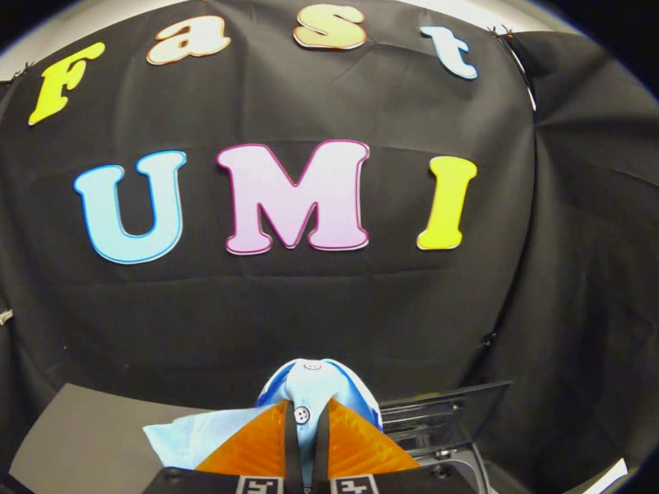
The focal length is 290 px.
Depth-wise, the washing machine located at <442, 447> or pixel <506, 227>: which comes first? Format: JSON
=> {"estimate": "washing machine located at <442, 447>"}
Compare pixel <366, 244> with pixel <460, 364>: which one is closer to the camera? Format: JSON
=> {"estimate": "pixel <366, 244>"}
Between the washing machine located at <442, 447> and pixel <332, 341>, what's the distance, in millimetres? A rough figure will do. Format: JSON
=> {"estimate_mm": 494}
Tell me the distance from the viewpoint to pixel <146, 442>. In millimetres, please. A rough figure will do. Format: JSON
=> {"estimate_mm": 393}
